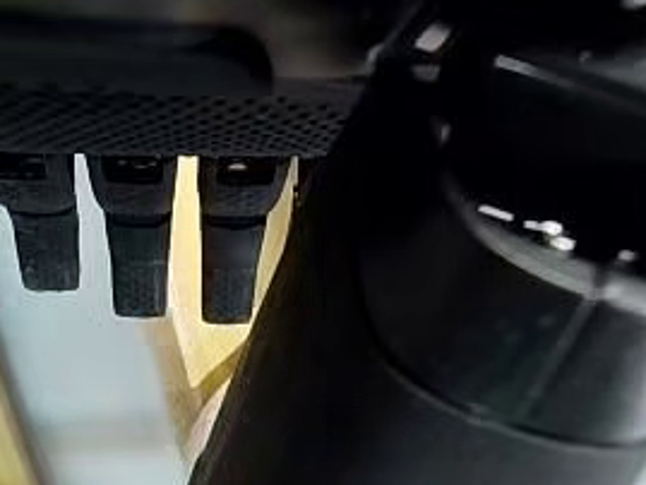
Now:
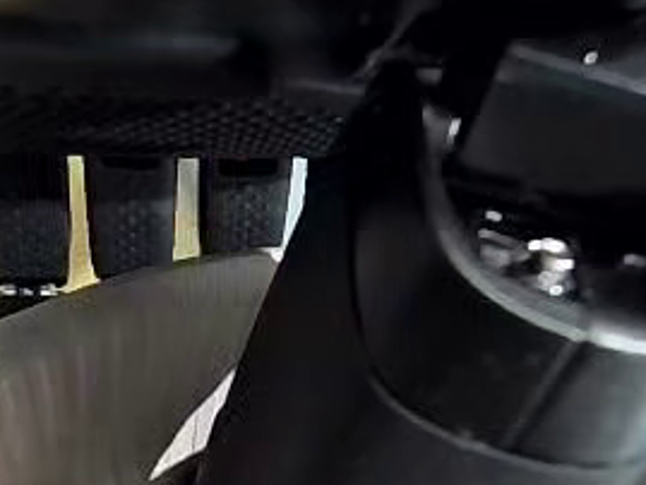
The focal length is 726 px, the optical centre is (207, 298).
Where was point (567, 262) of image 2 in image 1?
on the gripper
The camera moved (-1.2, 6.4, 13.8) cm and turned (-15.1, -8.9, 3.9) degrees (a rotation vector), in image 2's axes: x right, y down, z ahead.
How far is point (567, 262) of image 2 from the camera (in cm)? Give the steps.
In image 1: it moves with the camera, so can't triangulate
Estimated depth ≈ 5.8 cm
